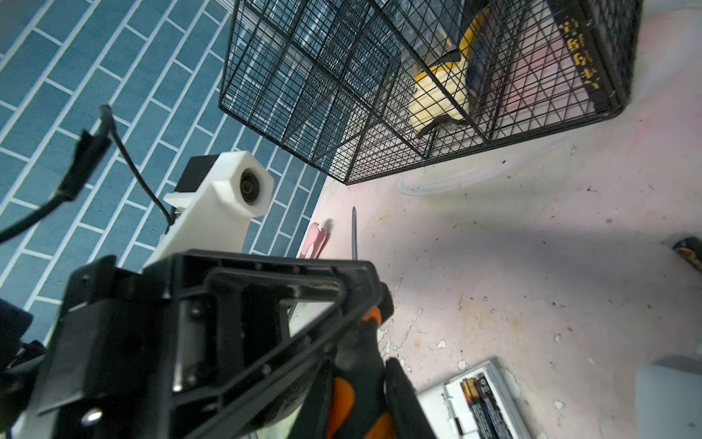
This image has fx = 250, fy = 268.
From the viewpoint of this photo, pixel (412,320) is 25.6 centimetres away.
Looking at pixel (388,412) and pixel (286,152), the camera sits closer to pixel (388,412).
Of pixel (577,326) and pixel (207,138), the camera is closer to pixel (577,326).
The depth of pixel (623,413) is 12.9 centimetres.
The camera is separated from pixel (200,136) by 53.1 centimetres.
